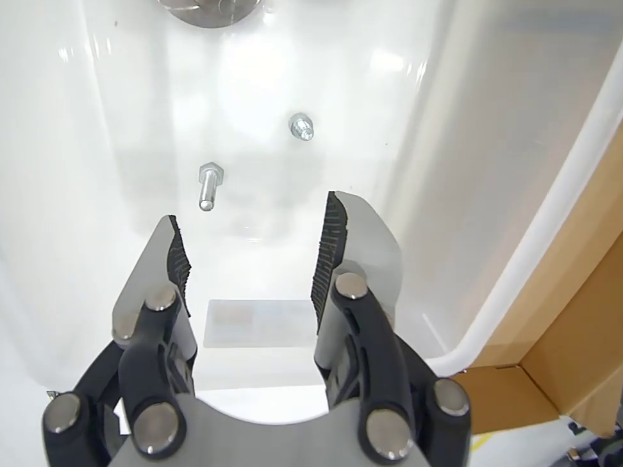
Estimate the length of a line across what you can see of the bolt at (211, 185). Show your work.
True span ≈ 2.9 cm
Endpoints: (211, 162), (211, 209)
Apparent span = 209 - 162 = 47 px
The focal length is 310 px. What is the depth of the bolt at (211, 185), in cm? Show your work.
Distance from the camera = focal length × true span / apparent span = 310 × 2.9 / 47 = 19.1 cm
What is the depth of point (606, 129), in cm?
8.9
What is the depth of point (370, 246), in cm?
10.0
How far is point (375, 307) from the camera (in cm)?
8.3
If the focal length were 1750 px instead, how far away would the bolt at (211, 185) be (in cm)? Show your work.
Distance from the camera = focal length × true span / apparent span = 1750 × 2.9 / 47 = 108.0 cm
